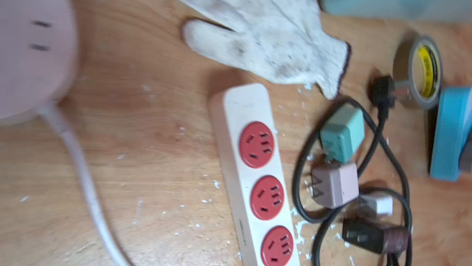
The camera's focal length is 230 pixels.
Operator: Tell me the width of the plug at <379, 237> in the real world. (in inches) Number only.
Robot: 1.3
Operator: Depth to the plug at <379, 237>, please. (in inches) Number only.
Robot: 10.2
